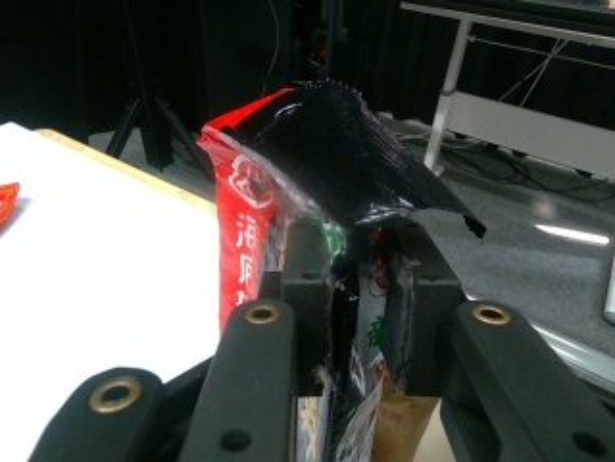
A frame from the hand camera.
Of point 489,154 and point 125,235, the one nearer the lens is point 125,235.
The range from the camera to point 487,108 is 1.5 m.
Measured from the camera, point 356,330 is 0.1 m away.
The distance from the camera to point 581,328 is 1.2 m.
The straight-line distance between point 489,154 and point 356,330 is 2.1 m.
